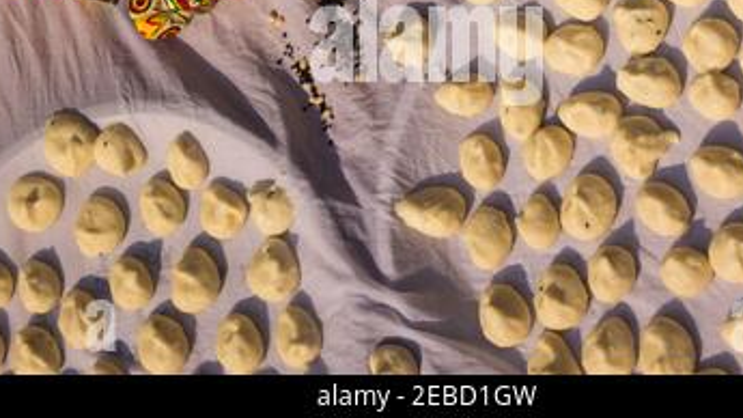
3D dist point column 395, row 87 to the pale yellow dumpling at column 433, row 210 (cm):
7
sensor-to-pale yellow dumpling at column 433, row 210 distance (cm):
79
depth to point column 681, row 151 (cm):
79
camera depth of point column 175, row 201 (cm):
81
